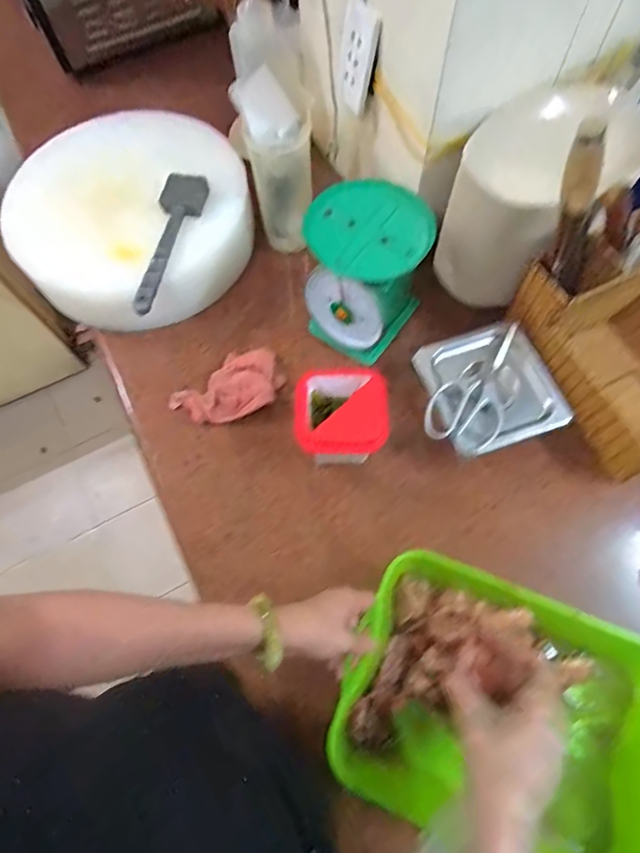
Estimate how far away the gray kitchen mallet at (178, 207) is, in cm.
70.2
